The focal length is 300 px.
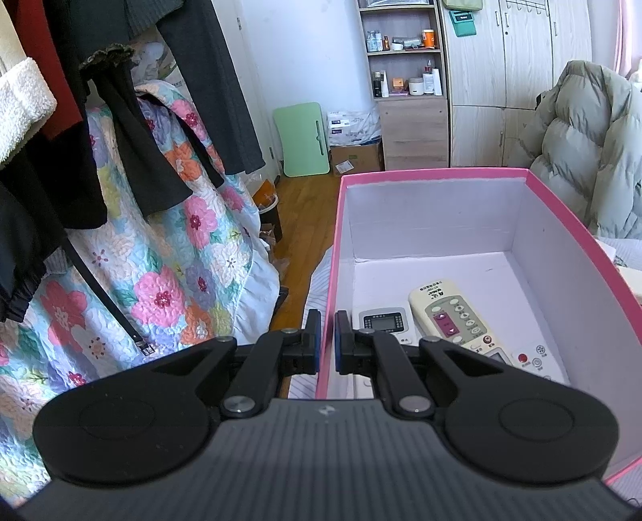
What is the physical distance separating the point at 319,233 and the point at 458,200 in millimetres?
1432

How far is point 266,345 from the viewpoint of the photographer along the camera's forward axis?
8.8 cm

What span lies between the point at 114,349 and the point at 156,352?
11.9 centimetres

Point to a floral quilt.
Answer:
(169,257)

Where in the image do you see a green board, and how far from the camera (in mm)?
(303,138), 2264 mm

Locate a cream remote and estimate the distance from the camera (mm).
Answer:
(454,315), 241 mm

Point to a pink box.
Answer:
[429,173]

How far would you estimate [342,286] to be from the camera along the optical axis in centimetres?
21.2

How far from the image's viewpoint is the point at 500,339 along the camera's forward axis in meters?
0.230

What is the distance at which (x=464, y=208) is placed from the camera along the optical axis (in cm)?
28.6

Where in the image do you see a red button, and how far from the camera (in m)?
(523,358), 0.204 m

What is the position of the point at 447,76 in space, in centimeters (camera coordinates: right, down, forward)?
(75.3, -105.2, 149.3)

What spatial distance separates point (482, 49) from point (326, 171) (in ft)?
4.941

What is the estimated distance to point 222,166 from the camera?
3.018 feet

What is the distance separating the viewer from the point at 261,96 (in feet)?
6.805

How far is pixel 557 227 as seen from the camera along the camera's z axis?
0.207m

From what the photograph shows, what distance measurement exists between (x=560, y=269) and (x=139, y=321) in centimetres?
77.5

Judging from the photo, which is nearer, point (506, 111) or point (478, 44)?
point (478, 44)

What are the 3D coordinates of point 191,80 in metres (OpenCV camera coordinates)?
(-0.369, -0.468, 0.679)

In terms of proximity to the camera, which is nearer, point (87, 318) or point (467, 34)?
point (87, 318)

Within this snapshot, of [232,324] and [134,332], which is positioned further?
[232,324]

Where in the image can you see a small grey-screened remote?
(383, 323)

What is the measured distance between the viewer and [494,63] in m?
1.340
